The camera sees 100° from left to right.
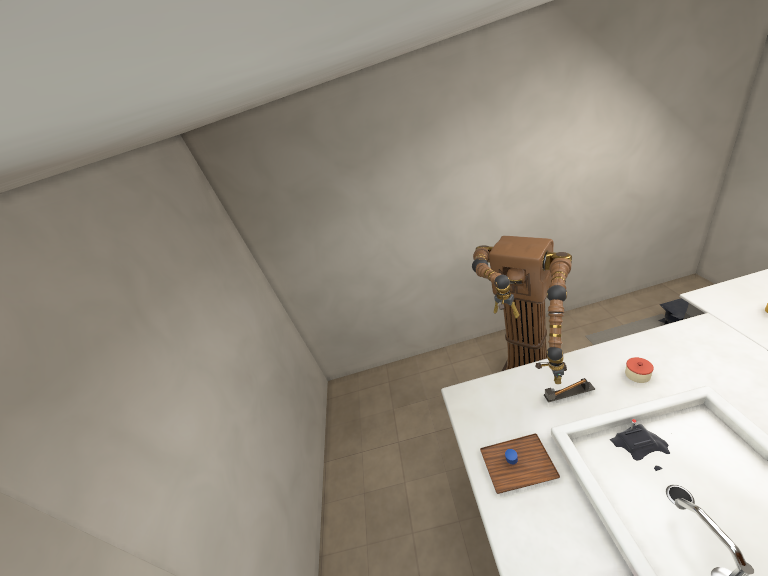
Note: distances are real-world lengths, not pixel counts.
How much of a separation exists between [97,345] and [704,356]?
2.833 meters

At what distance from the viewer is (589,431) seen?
156.6cm

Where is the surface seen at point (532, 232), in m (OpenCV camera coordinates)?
(1.307, -0.489, 2.825)

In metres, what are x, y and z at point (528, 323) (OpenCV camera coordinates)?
(0.992, 0.244, 2.204)

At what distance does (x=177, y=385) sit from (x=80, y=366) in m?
0.432

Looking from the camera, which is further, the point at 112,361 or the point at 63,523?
the point at 112,361

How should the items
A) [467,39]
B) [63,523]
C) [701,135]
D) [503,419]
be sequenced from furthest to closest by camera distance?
[701,135] > [467,39] > [503,419] > [63,523]

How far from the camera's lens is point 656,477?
137.1 centimetres

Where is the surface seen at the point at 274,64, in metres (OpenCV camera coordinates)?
(-0.089, -0.182, 0.262)

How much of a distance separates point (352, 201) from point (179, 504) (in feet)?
6.718

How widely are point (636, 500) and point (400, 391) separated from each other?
203.8 centimetres

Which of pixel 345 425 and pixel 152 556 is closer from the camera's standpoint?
pixel 152 556

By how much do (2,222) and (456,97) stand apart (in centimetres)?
233.8

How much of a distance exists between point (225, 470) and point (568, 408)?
1804mm

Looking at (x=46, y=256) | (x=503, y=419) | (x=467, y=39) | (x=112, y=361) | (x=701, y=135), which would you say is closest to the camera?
(x=46, y=256)

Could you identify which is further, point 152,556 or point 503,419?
point 503,419

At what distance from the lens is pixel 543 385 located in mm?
1863

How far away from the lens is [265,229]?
2.548 metres

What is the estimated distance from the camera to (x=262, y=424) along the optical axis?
6.725ft

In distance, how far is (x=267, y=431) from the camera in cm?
208.1

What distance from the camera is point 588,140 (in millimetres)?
2448

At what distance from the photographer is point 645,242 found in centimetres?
301.4

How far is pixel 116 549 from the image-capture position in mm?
974
